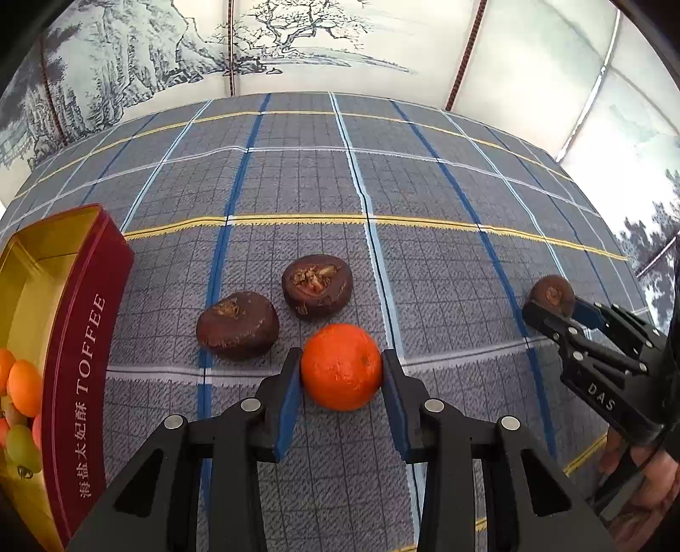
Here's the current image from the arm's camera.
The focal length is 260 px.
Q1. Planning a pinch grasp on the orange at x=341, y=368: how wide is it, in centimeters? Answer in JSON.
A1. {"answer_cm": 3.3}

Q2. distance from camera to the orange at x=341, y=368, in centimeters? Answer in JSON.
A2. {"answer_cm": 9.6}

